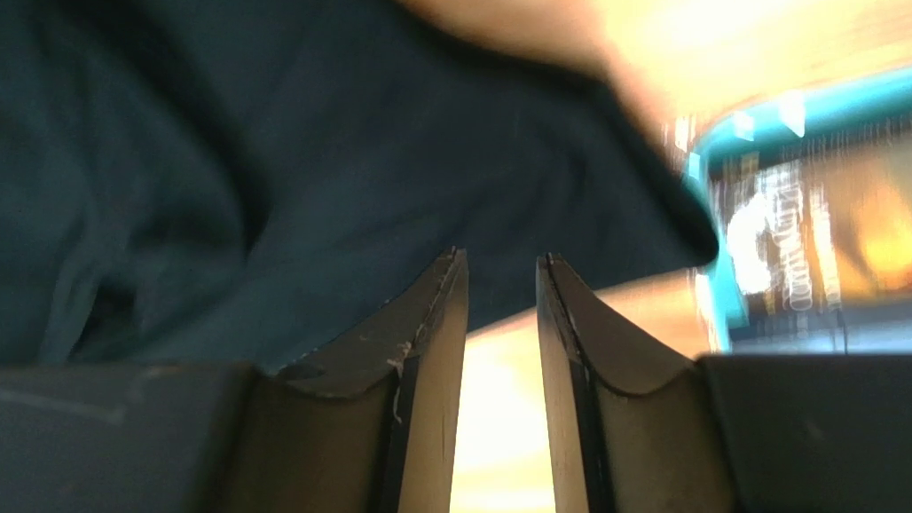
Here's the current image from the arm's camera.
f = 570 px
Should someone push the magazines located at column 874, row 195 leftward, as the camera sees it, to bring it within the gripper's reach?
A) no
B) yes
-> B
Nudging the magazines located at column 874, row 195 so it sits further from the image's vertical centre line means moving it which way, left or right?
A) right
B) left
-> A
